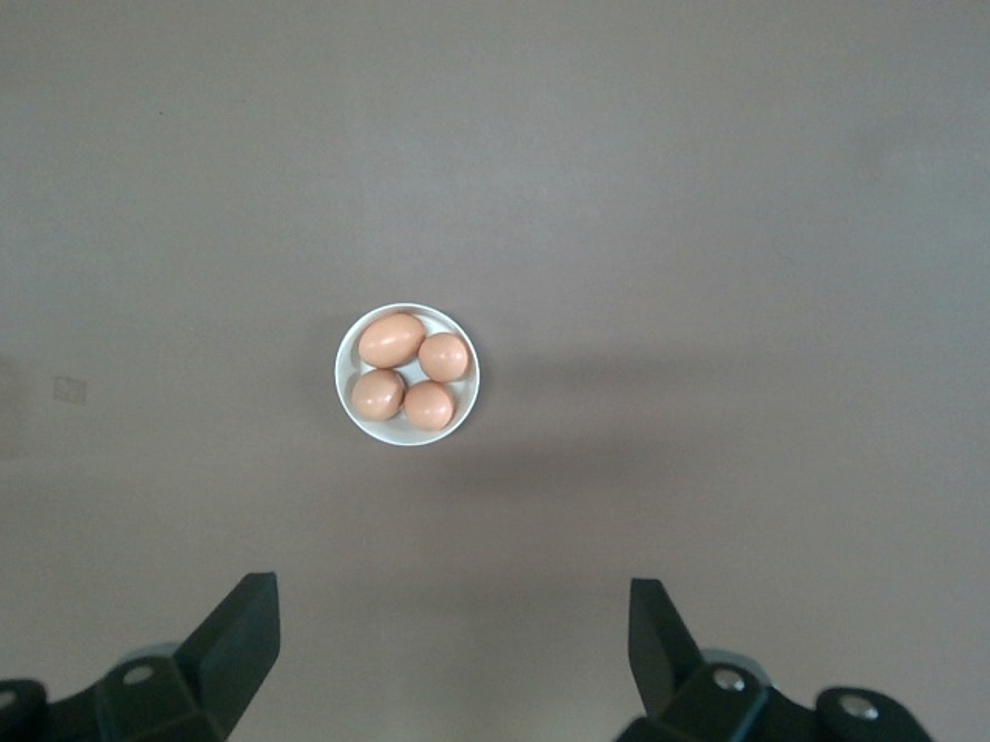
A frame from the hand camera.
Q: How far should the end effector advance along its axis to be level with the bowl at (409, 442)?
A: ~33.9 centimetres.
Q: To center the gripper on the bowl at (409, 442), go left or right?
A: Left.
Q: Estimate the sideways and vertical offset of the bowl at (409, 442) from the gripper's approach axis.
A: Left 6.2 centimetres, down 3.8 centimetres.
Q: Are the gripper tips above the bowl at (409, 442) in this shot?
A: No.
